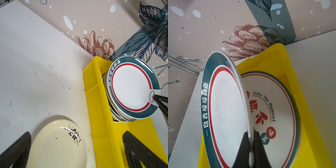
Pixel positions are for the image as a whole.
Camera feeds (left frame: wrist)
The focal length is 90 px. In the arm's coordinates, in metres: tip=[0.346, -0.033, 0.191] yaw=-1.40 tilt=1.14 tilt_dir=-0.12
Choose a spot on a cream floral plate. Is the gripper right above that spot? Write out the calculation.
Cream floral plate: pixel (59, 145)
Where the gripper would land: (35, 144)
Gap right in the picture ~ 0.062 m
Gap up in the picture ~ -0.001 m
Picture right, in the arm's axes = (cos(yaw), sin(yaw)) = (cos(-1.40), sin(-1.40)) = (0.170, -0.985)
Picture up, in the arm's axes = (-sin(yaw), cos(yaw)) = (0.985, 0.170)
Move = gap right * picture right + gap up * picture up = 0.062 * (0.170, -0.985) + (-0.001) * (0.985, 0.170) = (0.010, -0.061) m
Target = tip + move = (0.346, -0.033) + (0.010, -0.061) = (0.356, -0.094) m
Distance to move = sqrt(0.010**2 + (-0.061)**2) = 0.062 m
Lined up (within 0.02 m)? 0.062 >= 0.02, so no
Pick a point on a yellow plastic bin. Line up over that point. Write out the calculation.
Yellow plastic bin: pixel (97, 101)
Where the gripper would land: (35, 144)
Gap right in the picture ~ 0.155 m
Gap up in the picture ~ 0.109 m
Picture right, in the arm's axes = (cos(yaw), sin(yaw)) = (cos(-1.40), sin(-1.40)) = (0.170, -0.985)
Picture up, in the arm's axes = (-sin(yaw), cos(yaw)) = (0.985, 0.170)
Move = gap right * picture right + gap up * picture up = 0.155 * (0.170, -0.985) + 0.109 * (0.985, 0.170) = (0.134, -0.134) m
Target = tip + move = (0.346, -0.033) + (0.134, -0.134) = (0.480, -0.167) m
Distance to move = sqrt(0.134**2 + (-0.134)**2) = 0.190 m
Lined up already (within 0.02 m)? 0.190 >= 0.02, so no
